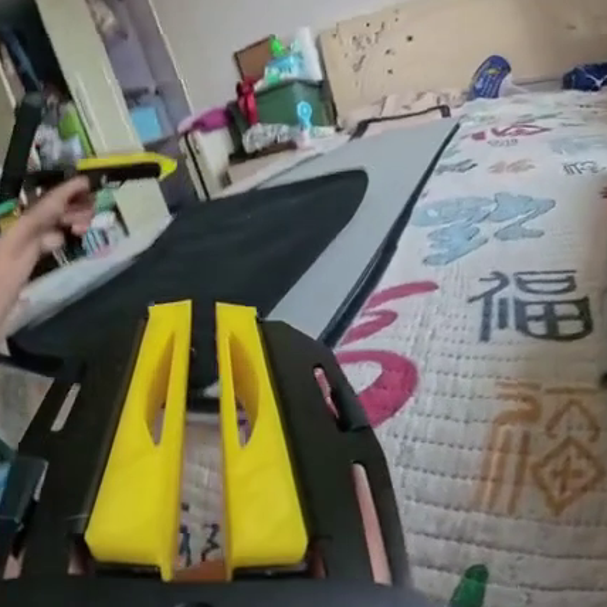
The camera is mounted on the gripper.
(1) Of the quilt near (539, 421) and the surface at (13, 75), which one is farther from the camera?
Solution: the surface at (13, 75)
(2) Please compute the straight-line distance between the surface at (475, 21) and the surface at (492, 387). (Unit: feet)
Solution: 16.4 feet
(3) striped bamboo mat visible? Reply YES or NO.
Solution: NO
